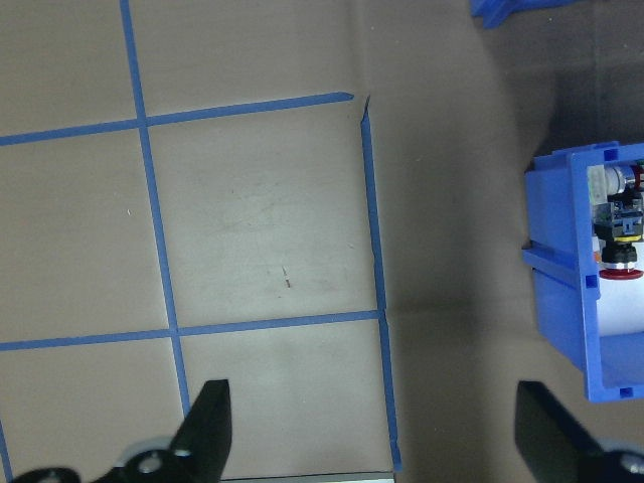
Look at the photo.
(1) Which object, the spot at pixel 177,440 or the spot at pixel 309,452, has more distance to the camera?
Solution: The spot at pixel 309,452.
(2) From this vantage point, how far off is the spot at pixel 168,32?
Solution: 49.2 centimetres.
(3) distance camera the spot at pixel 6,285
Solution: 54.2 centimetres.
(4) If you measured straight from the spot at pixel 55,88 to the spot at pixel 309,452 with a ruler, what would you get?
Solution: 49.9 centimetres.
